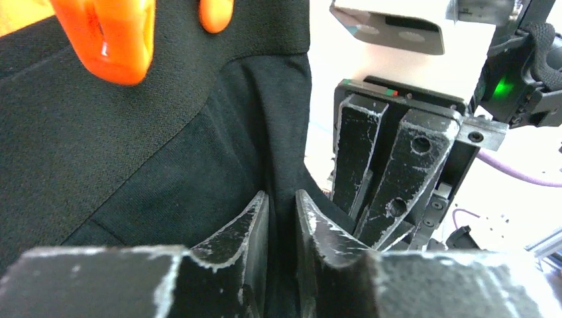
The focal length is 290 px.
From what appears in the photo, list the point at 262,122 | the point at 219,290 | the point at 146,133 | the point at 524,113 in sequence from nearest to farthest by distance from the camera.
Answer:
the point at 219,290 < the point at 146,133 < the point at 262,122 < the point at 524,113

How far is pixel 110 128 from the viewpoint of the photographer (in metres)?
0.10

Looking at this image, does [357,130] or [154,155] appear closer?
[154,155]

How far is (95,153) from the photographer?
9.8 centimetres

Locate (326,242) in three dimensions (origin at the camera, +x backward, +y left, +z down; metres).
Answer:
(-0.080, -0.011, 0.023)

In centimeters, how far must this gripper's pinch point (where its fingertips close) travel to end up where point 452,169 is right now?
9.2

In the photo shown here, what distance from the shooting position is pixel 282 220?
0.13m

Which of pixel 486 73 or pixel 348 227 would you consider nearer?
pixel 348 227

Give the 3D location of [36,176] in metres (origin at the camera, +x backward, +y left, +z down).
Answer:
(-0.090, 0.079, 0.005)

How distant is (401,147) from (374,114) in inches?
0.75

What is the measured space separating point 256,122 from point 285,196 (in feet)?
0.12

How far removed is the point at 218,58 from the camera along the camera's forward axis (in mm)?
120

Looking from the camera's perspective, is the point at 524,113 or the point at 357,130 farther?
the point at 524,113

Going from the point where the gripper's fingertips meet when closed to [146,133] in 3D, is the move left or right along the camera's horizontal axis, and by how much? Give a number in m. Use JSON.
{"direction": "left", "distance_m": 0.050}

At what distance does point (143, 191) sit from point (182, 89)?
0.138 ft

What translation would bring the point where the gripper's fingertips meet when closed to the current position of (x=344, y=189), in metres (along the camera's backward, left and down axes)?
(-0.003, -0.033, -0.003)

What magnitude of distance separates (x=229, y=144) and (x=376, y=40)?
80 millimetres

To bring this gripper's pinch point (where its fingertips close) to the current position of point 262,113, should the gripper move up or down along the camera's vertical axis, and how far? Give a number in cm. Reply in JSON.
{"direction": "up", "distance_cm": 4.0}

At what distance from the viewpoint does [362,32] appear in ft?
0.40

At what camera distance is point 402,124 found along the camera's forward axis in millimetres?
122

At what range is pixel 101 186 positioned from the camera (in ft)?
0.33

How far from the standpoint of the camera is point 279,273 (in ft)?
0.43

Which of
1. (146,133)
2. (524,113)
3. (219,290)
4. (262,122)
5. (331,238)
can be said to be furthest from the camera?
(524,113)

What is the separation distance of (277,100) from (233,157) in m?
0.03

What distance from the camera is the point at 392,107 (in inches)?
5.14

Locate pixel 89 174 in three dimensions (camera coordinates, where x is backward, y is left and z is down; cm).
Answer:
(-9.7, 6.7, 0.5)

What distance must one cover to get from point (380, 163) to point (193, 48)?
9.9cm
